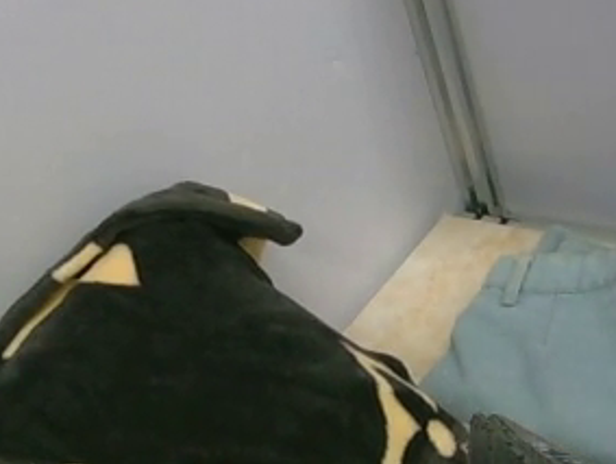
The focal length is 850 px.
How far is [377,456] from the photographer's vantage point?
0.492m

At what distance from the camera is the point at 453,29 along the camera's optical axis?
820mm

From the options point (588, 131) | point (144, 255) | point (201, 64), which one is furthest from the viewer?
point (588, 131)

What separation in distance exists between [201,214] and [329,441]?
0.642 feet

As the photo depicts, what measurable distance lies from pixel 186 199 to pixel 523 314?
0.292 m

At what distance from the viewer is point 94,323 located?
20.31 inches

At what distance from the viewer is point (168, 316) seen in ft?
1.694

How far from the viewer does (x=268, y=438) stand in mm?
473

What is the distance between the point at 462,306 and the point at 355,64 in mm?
235

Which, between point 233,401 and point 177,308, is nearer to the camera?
point 233,401

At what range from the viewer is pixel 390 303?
82.0 centimetres

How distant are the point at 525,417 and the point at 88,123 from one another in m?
0.376

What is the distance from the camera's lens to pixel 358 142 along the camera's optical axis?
80.0 cm

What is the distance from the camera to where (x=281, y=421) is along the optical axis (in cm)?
48.2

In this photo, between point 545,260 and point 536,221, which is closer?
point 545,260

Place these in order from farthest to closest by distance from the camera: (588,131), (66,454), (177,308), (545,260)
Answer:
(588,131)
(545,260)
(177,308)
(66,454)

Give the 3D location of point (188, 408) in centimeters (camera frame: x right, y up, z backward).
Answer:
(-6.8, -10.0, -47.4)

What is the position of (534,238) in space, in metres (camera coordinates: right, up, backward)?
(0.209, -0.008, -0.825)

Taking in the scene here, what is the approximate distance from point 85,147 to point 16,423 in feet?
0.710

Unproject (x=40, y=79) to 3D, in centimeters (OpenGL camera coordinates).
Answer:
(-18.0, 10.2, -56.6)

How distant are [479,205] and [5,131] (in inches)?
20.88

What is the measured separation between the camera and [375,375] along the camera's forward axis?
530mm

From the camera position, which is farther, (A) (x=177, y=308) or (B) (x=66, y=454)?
(A) (x=177, y=308)
